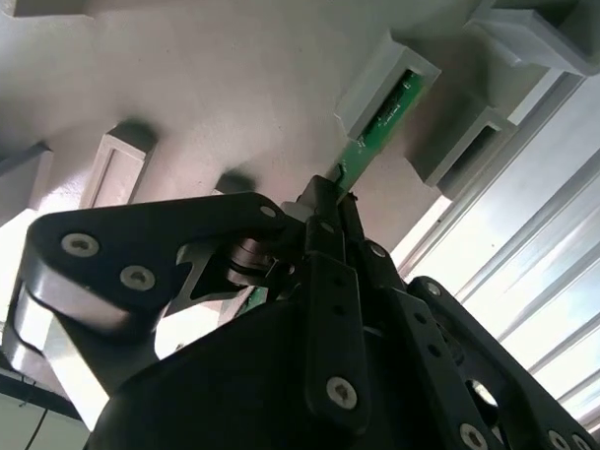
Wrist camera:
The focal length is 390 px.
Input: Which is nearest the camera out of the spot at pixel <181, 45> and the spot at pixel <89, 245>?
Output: the spot at pixel <89, 245>
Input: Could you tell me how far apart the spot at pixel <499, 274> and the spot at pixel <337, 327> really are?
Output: around 161 millimetres
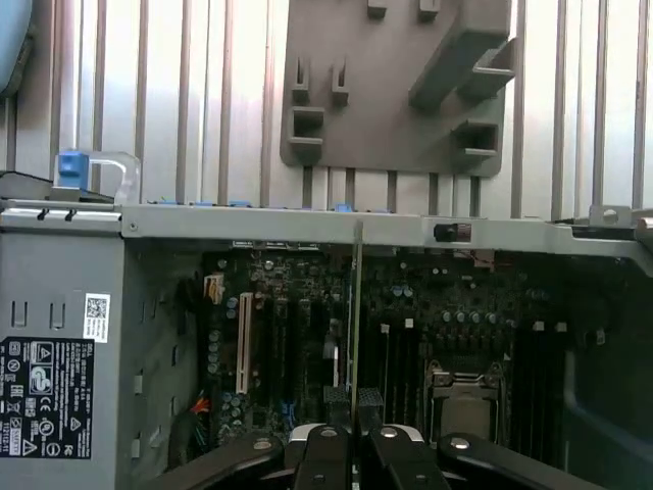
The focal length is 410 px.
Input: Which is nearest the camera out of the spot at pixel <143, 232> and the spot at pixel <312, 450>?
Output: the spot at pixel <312, 450>
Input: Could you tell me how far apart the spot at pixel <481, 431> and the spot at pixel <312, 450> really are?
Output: around 306 millimetres
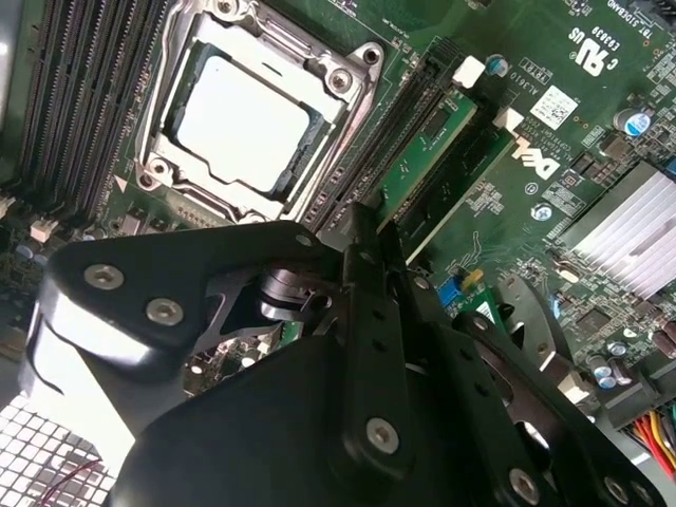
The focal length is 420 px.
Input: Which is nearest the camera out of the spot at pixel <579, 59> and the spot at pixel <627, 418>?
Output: the spot at pixel <579, 59>
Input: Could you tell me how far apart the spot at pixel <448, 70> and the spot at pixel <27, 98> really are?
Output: around 168 millimetres
